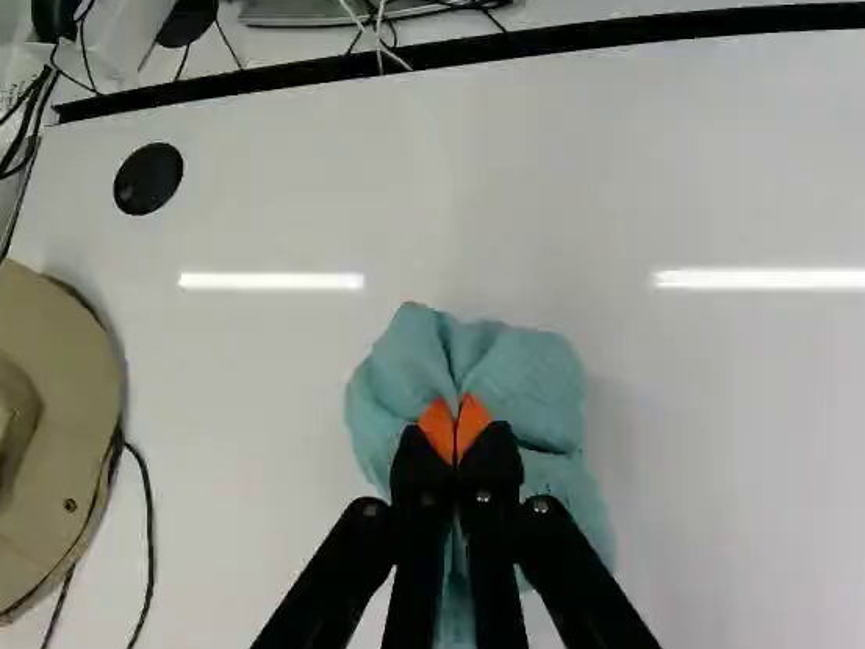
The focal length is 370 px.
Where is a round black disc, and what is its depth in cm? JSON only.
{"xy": [147, 180], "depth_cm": 41.0}
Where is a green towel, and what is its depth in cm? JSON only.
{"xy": [512, 383], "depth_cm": 17.7}
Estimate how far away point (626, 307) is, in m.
0.301
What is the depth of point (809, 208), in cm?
29.3
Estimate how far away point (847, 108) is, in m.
0.304
